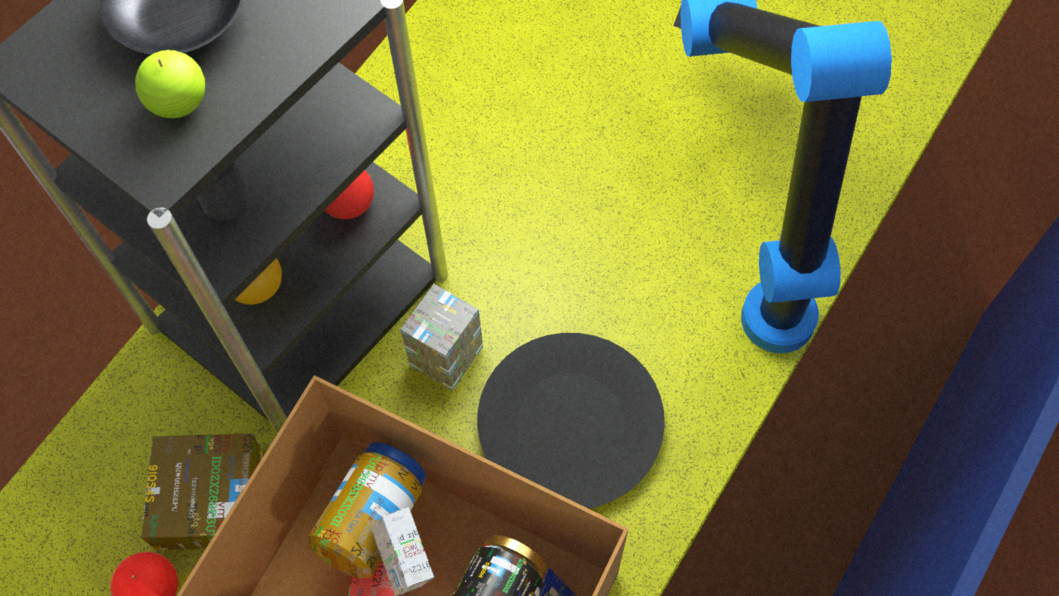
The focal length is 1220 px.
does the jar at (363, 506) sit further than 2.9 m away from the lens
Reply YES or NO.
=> NO
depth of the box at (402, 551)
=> 1.30 m
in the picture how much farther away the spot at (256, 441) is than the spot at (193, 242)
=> 0.29 m
